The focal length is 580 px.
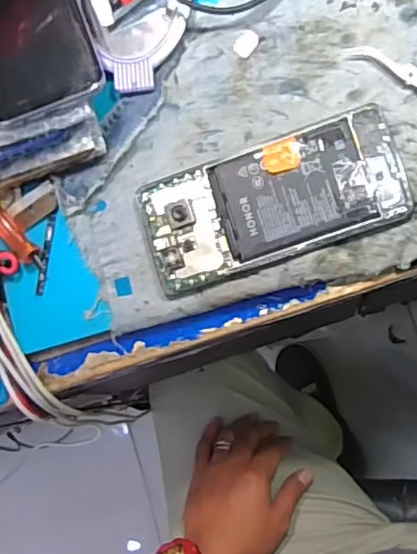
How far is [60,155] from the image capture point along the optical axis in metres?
0.391

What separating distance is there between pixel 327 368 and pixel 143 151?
836mm

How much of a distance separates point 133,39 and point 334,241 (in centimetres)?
18.7

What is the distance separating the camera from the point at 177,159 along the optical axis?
1.276 ft

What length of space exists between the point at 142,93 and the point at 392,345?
85.5cm

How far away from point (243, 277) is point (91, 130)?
13.5 centimetres

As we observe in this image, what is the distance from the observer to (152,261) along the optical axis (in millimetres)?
381

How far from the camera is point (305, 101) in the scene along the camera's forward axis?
1.231 ft

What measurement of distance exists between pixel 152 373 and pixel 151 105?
28.1cm

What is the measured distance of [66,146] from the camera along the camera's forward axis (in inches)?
15.28

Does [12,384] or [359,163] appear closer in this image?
[359,163]

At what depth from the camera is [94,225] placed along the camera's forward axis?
39.5 centimetres

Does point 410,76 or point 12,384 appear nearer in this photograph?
point 410,76

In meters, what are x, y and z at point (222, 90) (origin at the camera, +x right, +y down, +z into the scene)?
(0.010, -0.120, 0.389)

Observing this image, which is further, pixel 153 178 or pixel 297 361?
pixel 297 361

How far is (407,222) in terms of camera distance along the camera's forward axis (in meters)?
0.349

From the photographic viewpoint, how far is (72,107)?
1.221 ft

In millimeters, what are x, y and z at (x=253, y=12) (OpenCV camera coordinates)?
(30, -168, 387)

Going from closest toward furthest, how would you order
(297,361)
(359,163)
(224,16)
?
(359,163)
(224,16)
(297,361)

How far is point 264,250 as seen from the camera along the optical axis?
0.359m

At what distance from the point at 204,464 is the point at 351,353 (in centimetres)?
62.6

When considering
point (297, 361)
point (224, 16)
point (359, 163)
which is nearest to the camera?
point (359, 163)

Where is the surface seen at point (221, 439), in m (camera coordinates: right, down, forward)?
(0.013, 0.166, 0.584)
